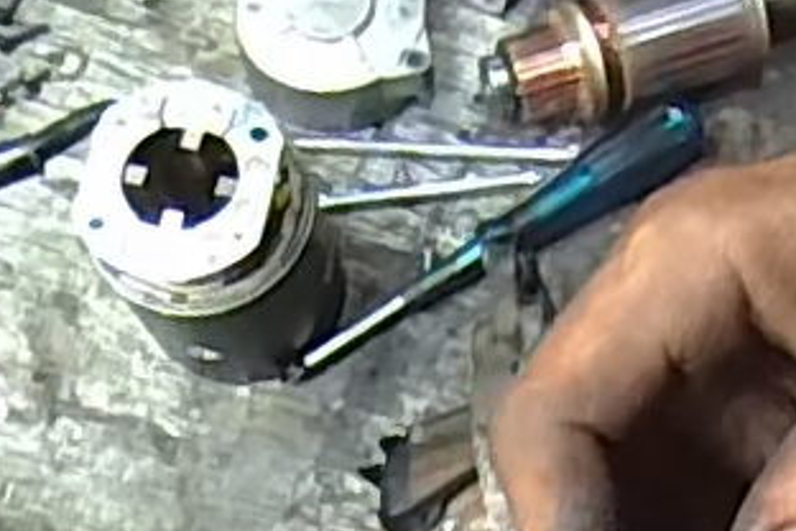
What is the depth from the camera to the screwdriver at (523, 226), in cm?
58.2
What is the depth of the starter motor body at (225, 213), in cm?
52.7
